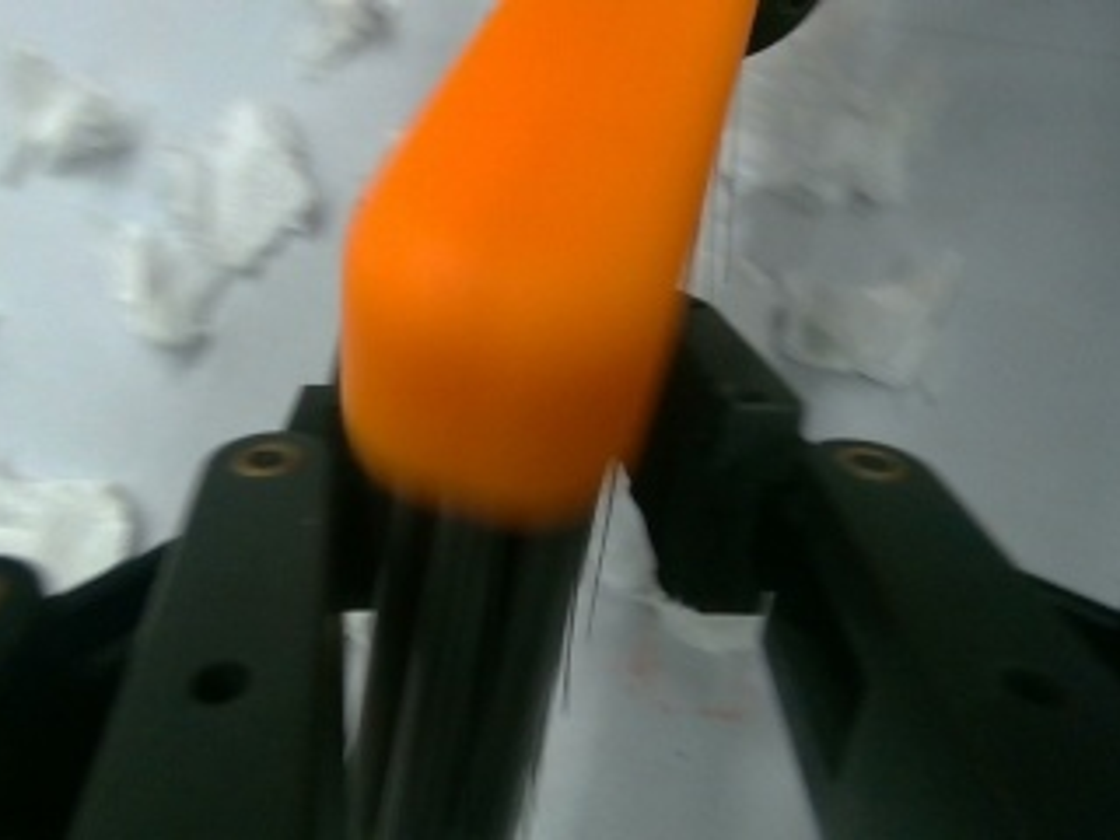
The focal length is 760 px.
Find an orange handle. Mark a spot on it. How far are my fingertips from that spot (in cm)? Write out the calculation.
Where the fingertips would meet: at (509, 387), depth ~ 10.8 cm
Orange handle: at (523, 225), depth ~ 7.6 cm
Ahead = object depth - fingertip depth = 7.6 - 10.8 = -3.2 cm
Right of the fingertips ~ 0.0 cm
Down from the fingertips ~ -1.5 cm
Total distance = sqrt(ahead**2 + right**2 + down**2) = sqrt((-3.2)**2 + 0.0**2 + (-1.5)**2) = 3.5 cm
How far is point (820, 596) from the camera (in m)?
0.071
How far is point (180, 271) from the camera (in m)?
0.223
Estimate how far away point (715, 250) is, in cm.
19.8
